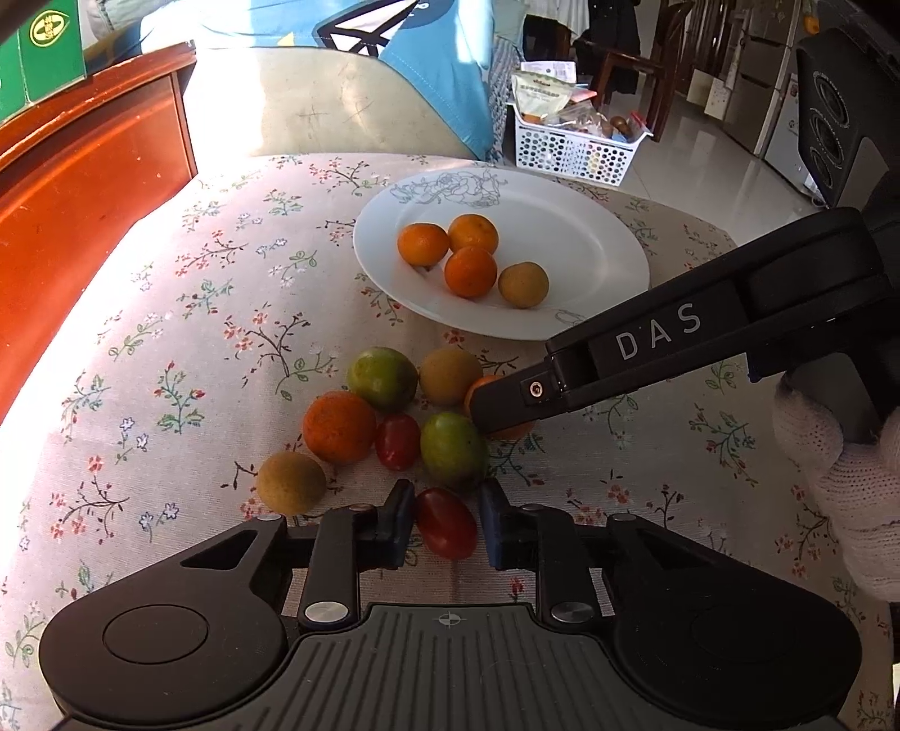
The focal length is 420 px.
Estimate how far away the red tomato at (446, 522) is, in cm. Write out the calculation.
Actual size ≈ 2.4 cm
Endpoints: (446, 490), (446, 559)
Size in the image = 559 - 490 = 69 px
Depth = focal length * actual size / size in the image = 420 * 2.4 / 69 = 14.6 cm
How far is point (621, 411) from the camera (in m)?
0.20
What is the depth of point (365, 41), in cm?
27.1
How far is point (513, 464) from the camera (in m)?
0.18
